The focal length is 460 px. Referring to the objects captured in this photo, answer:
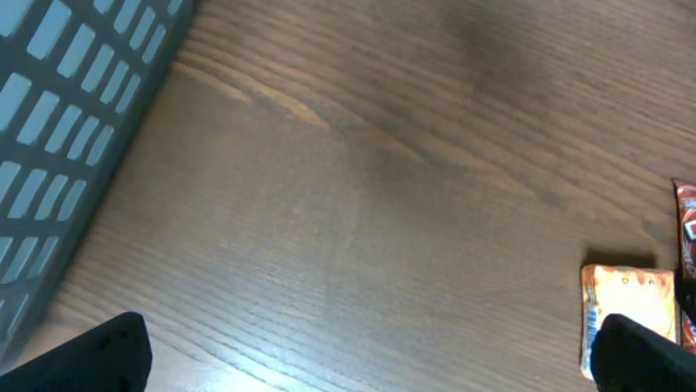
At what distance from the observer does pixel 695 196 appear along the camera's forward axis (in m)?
0.330

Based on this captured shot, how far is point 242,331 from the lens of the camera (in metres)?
0.327

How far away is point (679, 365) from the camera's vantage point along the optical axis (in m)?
0.070

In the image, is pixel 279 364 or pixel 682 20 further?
pixel 682 20

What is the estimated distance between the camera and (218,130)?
0.346 meters

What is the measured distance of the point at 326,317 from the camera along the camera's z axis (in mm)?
327

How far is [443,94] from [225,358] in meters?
0.245

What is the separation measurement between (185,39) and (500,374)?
0.337 metres

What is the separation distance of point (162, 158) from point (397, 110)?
0.177 meters

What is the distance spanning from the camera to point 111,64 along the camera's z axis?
261mm

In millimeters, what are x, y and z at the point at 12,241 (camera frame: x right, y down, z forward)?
(-172, 23, 246)

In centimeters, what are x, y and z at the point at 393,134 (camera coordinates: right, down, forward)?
(3.4, -4.6, 34.3)

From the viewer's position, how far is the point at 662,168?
0.335 m

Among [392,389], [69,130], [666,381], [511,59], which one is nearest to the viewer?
[666,381]

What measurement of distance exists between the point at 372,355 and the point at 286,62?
22.3 centimetres

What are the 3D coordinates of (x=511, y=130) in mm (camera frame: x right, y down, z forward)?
(124, -49, 341)

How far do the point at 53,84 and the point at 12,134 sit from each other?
30 mm

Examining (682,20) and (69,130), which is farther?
(682,20)

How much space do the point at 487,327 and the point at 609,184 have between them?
0.140 metres

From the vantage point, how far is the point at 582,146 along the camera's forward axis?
1.111 ft

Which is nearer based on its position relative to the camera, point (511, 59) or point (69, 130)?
point (69, 130)

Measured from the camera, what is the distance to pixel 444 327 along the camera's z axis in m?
0.324

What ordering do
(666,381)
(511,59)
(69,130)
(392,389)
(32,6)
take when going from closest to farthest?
(666,381), (32,6), (69,130), (392,389), (511,59)
